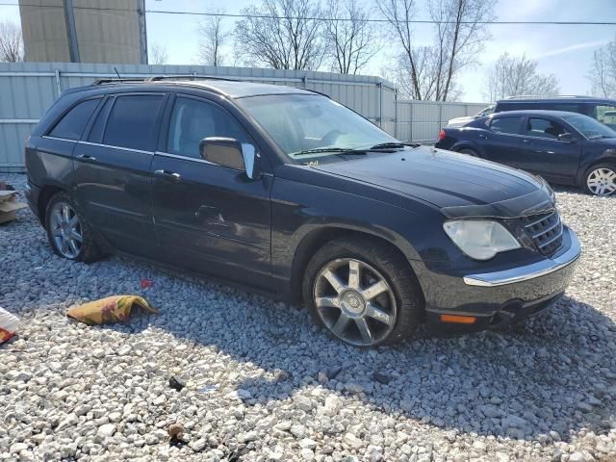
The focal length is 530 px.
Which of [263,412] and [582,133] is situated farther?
[582,133]

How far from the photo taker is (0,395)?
2979 millimetres

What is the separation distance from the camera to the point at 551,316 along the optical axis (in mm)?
3918

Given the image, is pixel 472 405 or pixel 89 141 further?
pixel 89 141

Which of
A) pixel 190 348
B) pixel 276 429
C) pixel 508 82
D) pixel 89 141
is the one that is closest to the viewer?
pixel 276 429

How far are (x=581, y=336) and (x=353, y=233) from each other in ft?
5.79

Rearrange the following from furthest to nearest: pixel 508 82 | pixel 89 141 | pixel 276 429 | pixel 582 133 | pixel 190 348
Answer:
pixel 508 82 → pixel 582 133 → pixel 89 141 → pixel 190 348 → pixel 276 429

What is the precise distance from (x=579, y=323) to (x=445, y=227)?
1.57m

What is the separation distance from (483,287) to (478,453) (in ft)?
2.90

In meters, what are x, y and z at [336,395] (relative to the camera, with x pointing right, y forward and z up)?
(0.16, 2.98, -0.92)

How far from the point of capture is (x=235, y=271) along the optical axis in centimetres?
387

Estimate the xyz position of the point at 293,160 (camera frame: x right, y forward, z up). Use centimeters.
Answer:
(-10, 361, 48)

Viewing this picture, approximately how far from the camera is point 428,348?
11.4 feet

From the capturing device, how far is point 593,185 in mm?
9430

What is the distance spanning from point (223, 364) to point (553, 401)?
75.9 inches

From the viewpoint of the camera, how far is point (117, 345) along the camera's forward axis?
3.56 m

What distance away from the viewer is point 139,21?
26.5 metres

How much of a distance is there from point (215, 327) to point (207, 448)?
4.38 feet

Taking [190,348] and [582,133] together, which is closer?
[190,348]

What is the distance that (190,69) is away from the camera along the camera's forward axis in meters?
12.9

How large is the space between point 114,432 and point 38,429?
39 centimetres

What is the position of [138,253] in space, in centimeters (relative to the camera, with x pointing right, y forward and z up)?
(-147, 458, -20)

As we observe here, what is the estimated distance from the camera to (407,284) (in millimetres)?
3166
